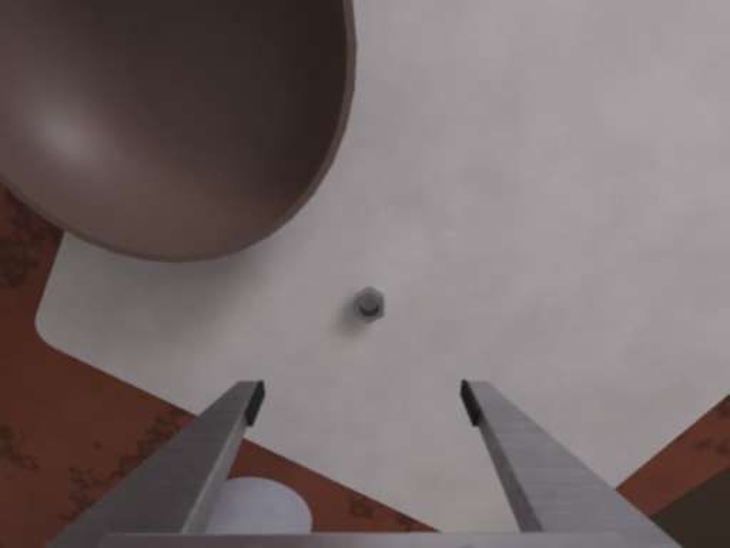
Tell me the distance from the viewpoint to the nut at x=368, y=313. I need it in m. Return JSON.
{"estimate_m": 0.18}
Is the bowl at x=173, y=117 in excess of 0.2 metres from the lens? Return JSON.
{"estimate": false}
is the surface at x=308, y=333 closer than 0.1 metres to the camera
Return JSON.
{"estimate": false}
